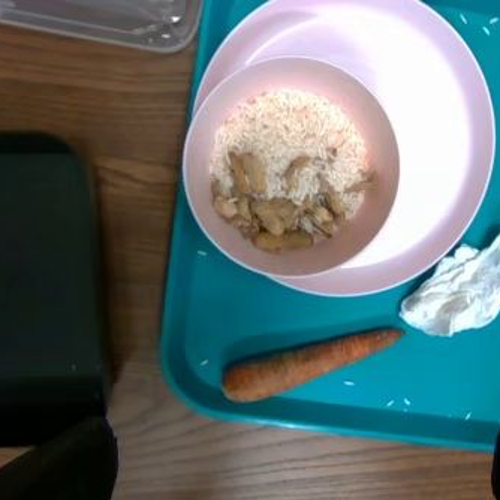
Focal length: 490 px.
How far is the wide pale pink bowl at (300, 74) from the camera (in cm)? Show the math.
Actual size ~ 12.1 cm
Opposite edges: (291, 57), (291, 276)
Size in pixels = 276 - 57 = 219 px
Depth = focal length * actual size / size in pixels = 490 * 12.1 / 219 = 27.1 cm
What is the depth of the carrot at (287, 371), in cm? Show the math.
Actual size ~ 11.8 cm
Opposite edges: (224, 388), (393, 343)
Size in pixels = sqrt((393 - 224)**2 + (388 - 343)**2) = 175 px
Depth = focal length * actual size / size in pixels = 490 * 11.8 / 175 = 33.0 cm
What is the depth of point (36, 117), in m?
0.296
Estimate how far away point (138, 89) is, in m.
0.298
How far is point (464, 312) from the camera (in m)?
0.315
